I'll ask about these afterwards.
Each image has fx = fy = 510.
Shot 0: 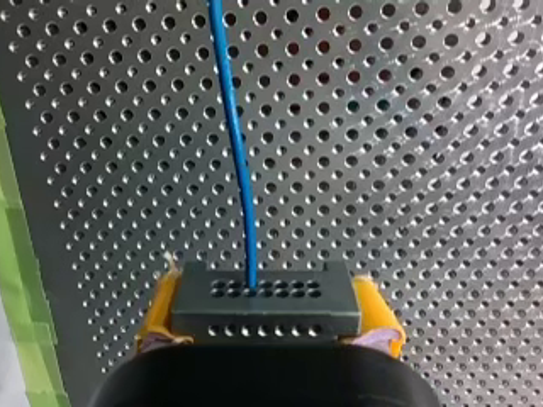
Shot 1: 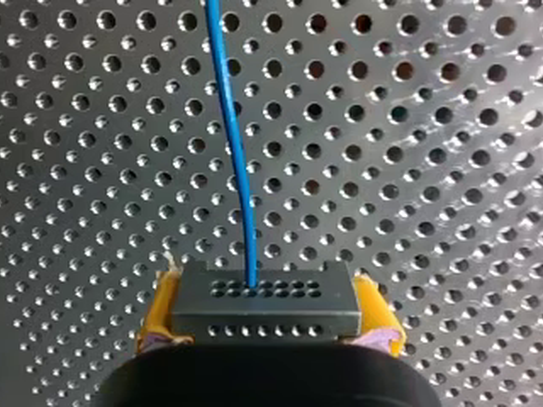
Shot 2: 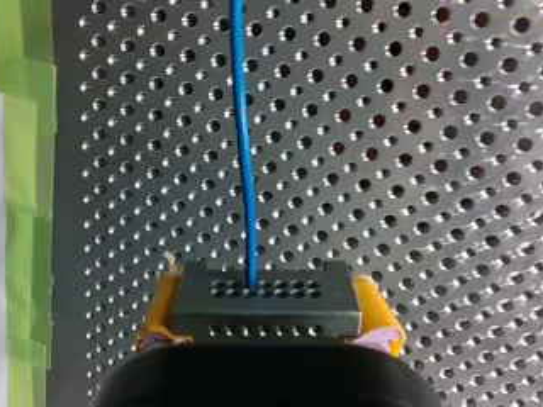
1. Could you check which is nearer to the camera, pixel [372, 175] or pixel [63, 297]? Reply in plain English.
That would be pixel [372, 175].
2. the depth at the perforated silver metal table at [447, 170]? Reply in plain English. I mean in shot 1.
Roughly 25.6 centimeters from the viewpoint.
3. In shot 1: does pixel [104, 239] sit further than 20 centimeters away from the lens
yep
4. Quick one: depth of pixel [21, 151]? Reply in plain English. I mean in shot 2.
It's roughly 36.7 centimeters from the lens.
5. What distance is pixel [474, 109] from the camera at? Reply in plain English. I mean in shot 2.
28.9 centimeters.
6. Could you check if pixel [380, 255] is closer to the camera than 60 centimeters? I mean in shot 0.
yep
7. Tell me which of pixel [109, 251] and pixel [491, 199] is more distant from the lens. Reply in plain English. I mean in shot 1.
The more distant is pixel [109, 251].
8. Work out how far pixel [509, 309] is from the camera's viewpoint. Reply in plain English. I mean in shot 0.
It's roughly 42.6 centimeters from the lens.
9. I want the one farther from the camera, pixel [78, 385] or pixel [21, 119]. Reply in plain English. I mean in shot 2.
Farther: pixel [78, 385]
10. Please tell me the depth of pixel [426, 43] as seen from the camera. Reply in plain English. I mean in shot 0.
Around 33.4 centimeters.
